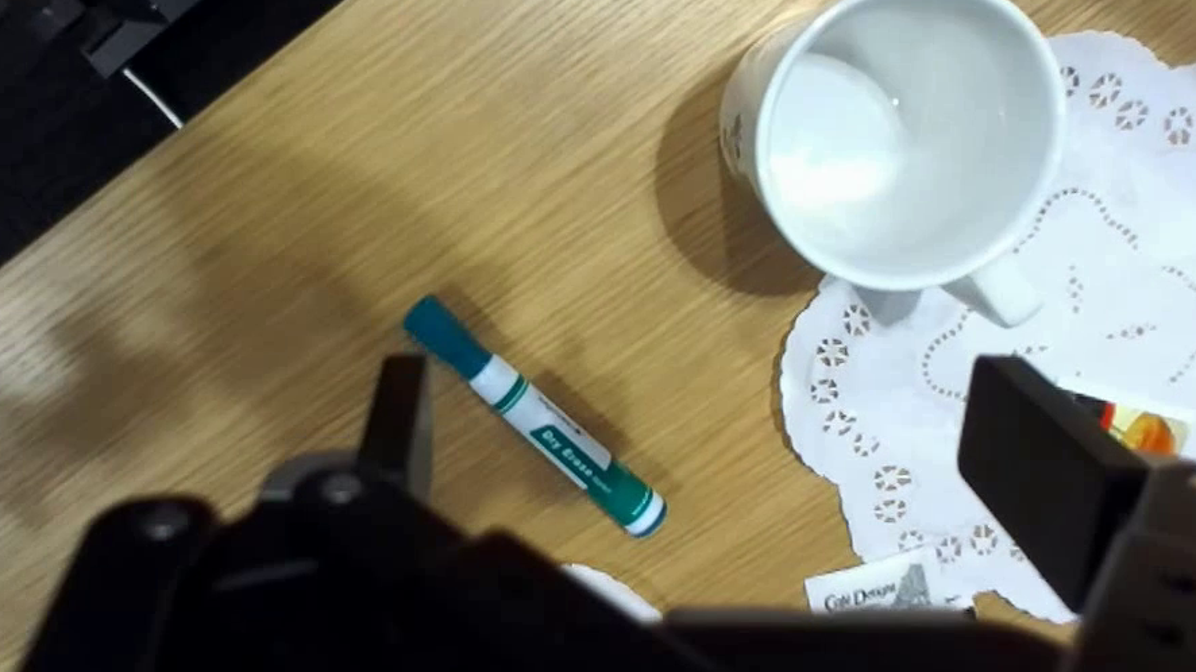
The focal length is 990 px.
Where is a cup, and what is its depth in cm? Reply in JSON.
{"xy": [894, 103], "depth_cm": 37.4}
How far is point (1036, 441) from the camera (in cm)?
13.7
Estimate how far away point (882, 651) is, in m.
0.091
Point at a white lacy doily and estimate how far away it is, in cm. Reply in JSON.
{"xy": [1187, 251], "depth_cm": 39.8}
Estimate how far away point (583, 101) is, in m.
0.375
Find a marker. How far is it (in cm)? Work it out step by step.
Pixel: (629, 501)
Opposite edges: (412, 308), (658, 527)
Size in pixels = sqrt((658 - 412)**2 + (527 - 308)**2) = 329 px
Physical size ~ 13.3 cm
Distance from the camera = focal length * physical size / size in pixels = 990 * 13.3 / 329 = 40.0 cm
